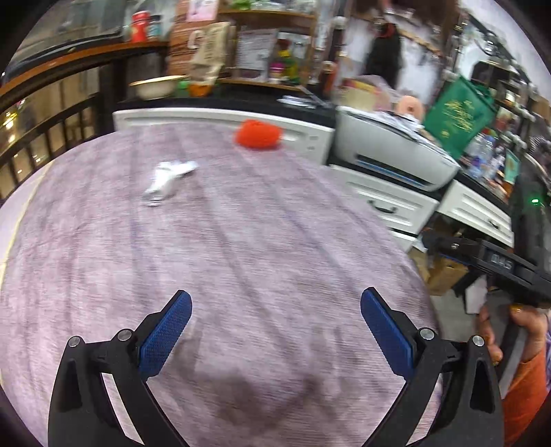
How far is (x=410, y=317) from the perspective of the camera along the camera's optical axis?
0.160m

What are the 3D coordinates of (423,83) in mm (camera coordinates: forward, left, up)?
(614, -678, 683)

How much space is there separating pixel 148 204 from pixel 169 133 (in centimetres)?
24.5

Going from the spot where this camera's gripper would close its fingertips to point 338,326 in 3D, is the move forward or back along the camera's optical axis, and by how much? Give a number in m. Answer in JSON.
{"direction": "forward", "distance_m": 0.019}

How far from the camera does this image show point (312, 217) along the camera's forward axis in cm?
23.9

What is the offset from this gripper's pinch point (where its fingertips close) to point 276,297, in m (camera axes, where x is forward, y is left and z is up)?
(0.031, 0.000, -0.018)

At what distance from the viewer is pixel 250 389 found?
0.108 m

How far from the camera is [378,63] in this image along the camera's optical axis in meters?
0.581

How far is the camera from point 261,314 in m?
0.150

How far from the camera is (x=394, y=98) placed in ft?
1.833

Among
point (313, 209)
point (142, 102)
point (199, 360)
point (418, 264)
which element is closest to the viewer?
point (199, 360)

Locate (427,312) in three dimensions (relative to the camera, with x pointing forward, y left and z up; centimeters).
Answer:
(16.4, -15.6, -8.5)

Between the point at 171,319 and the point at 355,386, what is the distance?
132 mm

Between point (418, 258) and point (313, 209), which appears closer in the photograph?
point (313, 209)

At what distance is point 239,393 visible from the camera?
0.105 m

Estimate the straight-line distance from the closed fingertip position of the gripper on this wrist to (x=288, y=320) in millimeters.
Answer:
39

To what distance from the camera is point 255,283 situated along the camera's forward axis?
169 millimetres

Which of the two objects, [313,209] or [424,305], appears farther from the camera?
[313,209]

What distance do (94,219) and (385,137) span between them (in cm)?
62.2

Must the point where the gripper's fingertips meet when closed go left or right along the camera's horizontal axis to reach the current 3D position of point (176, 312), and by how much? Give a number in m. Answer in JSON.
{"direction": "left", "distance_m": 0.049}

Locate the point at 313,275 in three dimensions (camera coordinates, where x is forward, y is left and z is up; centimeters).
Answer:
(18.3, -3.3, -4.0)

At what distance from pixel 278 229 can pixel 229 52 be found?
2.602ft

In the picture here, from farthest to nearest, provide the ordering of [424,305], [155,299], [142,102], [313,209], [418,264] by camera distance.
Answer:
[418,264], [142,102], [313,209], [424,305], [155,299]

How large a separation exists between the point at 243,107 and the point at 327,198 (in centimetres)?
42.2

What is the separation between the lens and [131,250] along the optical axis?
0.545 feet

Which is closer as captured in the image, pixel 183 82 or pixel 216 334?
pixel 216 334

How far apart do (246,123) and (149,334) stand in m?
0.337
